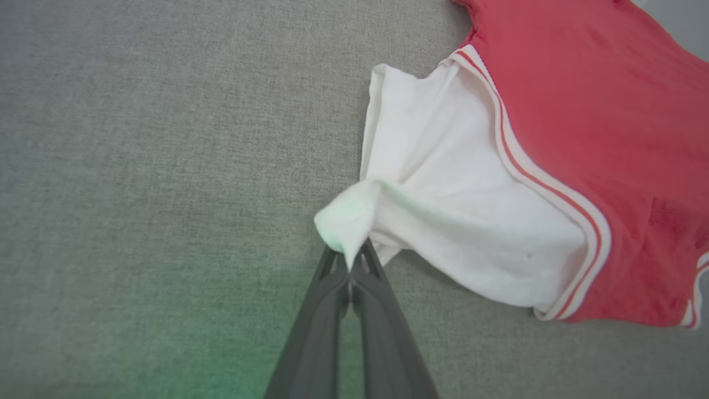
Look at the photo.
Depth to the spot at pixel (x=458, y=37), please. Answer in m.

The spot at pixel (x=458, y=37) sits about 0.184 m away.

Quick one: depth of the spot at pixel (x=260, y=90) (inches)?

5.4 in or so.

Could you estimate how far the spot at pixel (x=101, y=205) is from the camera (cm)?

10.6 cm or so.

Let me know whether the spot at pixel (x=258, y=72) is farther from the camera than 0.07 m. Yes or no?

Yes.

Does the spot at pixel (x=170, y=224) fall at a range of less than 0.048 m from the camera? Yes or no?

No.

